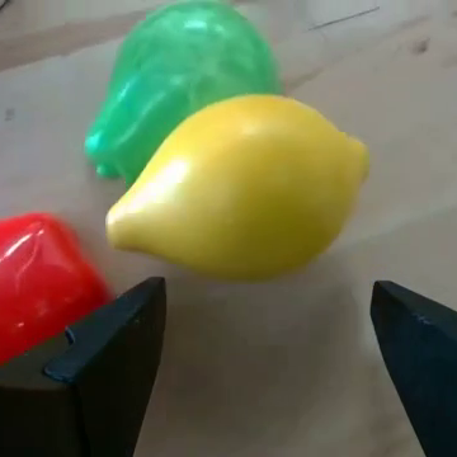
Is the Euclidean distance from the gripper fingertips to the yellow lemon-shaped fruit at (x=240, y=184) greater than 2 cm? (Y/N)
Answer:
Y
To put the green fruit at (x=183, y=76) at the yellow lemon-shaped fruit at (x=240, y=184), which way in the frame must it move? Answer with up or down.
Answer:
down
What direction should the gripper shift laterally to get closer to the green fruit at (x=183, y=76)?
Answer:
left
